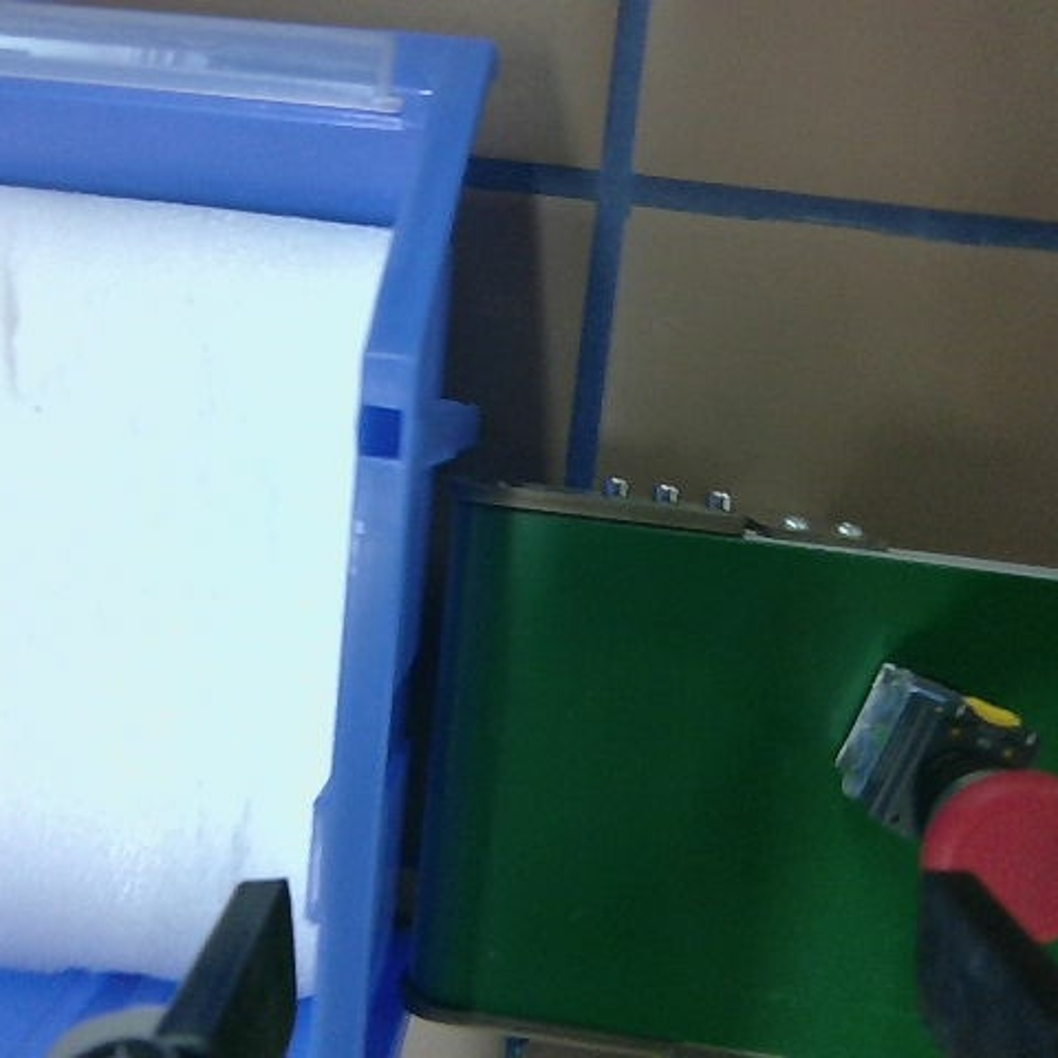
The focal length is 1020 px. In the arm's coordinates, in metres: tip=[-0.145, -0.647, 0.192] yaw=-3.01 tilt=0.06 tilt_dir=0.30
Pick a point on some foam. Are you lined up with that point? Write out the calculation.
Foam: at (131, 373)
Spot straight below the gripper: (588, 689)
Offset right in the image: about -0.142 m
Offset up in the image: about 0.089 m
Image right, in the arm's axes = (cos(yaw), sin(yaw)) = (cos(-3.01), sin(-3.01)) = (-0.991, -0.131)
Image up, in the arm's axes = (-sin(yaw), cos(yaw)) = (0.131, -0.991)
Move = offset right * image right + offset up * image up = -0.142 * (-0.991, -0.131) + 0.089 * (0.131, -0.991) = (0.152, -0.070) m
Target = tip + move = (-0.145, -0.647) + (0.152, -0.070) = (0.007, -0.717) m
Distance to move = sqrt(0.152^2 + (-0.070)^2) = 0.167 m
Lined up (within 0.02 m)? 0.167 >= 0.02, so no
